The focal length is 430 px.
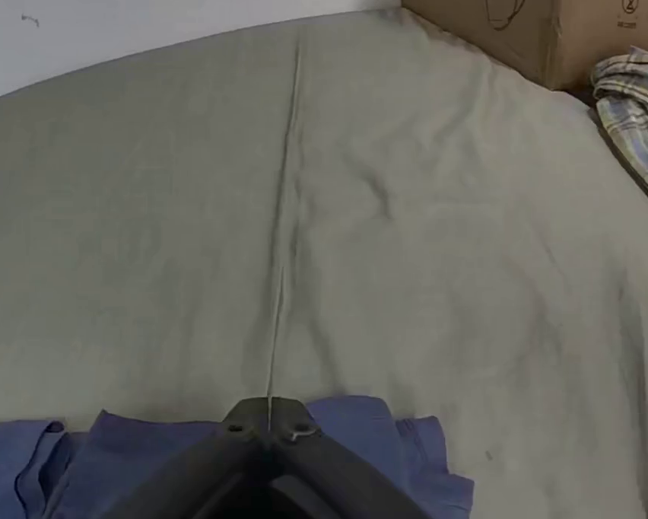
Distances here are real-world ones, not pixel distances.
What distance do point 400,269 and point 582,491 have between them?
0.650 ft

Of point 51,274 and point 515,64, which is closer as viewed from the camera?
point 51,274

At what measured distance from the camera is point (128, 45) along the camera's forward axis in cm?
88.3

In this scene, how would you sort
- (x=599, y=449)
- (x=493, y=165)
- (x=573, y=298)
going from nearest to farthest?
(x=599, y=449)
(x=573, y=298)
(x=493, y=165)

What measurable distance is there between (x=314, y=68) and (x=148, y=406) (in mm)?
569

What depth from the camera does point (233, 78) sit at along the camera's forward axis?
654 millimetres

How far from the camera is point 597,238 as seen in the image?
12.81 inches

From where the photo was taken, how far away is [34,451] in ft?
0.686

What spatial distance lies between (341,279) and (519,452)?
17.1 centimetres

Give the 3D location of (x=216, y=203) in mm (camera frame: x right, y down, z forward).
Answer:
(-102, -53, 399)

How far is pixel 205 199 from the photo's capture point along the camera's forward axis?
1.329ft

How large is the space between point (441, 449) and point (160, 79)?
736 mm

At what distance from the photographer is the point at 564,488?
0.195 metres

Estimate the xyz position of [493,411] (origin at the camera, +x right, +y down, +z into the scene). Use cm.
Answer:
(10.0, 8.9, 23.5)

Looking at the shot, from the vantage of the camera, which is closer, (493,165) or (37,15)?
(493,165)

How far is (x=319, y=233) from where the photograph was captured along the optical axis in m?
0.356

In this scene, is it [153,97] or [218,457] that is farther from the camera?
[153,97]

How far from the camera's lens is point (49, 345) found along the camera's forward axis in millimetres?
284

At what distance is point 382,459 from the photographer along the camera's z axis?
0.202 meters

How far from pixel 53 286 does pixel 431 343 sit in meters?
0.312

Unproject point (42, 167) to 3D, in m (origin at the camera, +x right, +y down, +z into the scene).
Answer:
(-0.385, -0.122, 0.498)

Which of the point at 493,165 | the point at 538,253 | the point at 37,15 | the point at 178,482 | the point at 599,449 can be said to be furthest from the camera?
the point at 37,15

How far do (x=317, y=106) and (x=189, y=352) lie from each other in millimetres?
376
